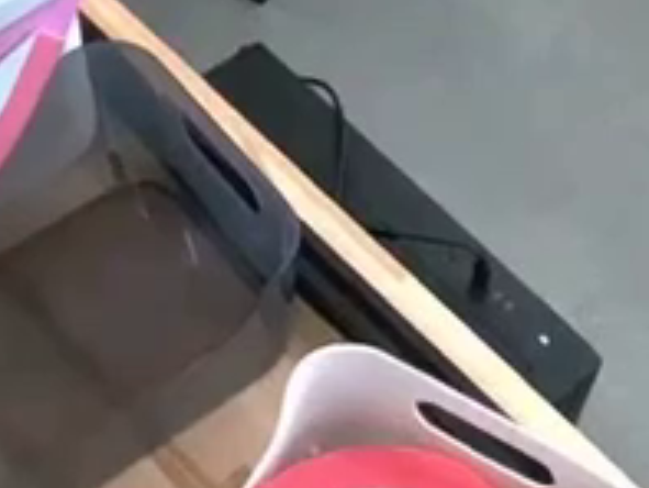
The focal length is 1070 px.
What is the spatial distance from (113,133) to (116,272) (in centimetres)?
7.1

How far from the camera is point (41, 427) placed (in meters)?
0.460

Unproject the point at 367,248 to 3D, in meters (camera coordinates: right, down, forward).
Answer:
(0.022, 0.003, 0.507)

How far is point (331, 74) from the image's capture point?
67.53 inches

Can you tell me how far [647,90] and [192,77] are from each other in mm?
1266

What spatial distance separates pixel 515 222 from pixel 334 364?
1199 millimetres

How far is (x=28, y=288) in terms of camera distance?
0.497 meters

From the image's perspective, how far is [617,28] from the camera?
176.0cm

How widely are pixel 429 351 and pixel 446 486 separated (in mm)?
80

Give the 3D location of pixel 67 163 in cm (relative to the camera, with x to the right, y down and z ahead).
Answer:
(-11.8, -3.6, 52.4)

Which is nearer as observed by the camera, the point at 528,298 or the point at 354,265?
the point at 354,265

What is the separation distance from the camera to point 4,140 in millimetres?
394

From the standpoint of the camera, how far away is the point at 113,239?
0.509 m

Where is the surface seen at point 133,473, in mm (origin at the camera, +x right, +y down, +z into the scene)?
(-78, 96, 448)

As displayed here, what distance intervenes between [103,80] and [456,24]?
1.340 meters

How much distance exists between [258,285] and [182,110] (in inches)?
3.20

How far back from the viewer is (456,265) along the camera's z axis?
90.1 cm

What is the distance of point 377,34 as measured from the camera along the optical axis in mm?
1759

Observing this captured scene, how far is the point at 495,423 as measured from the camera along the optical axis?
367 mm
